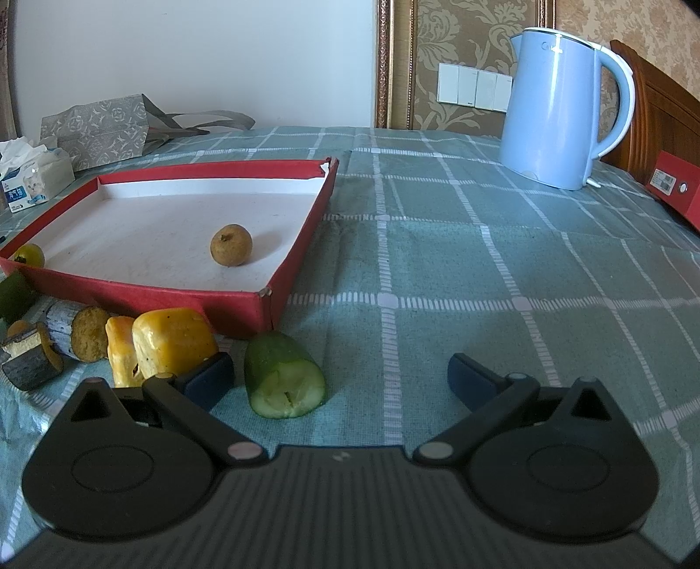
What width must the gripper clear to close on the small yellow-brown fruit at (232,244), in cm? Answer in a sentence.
A gripper closing on the small yellow-brown fruit at (232,244) needs an opening of about 3.0 centimetres.

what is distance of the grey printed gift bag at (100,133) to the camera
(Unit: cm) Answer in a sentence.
From the viewpoint of this photo, the grey printed gift bag at (100,133) is 43.7 centimetres away.

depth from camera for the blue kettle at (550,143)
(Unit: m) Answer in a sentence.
The camera sees the blue kettle at (550,143) at a depth of 0.356 metres.

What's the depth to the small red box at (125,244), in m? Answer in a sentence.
Measured from the camera, the small red box at (125,244) is 0.247 metres away.

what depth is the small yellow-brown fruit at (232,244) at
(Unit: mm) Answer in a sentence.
The small yellow-brown fruit at (232,244) lies at roughly 207 millimetres from the camera.

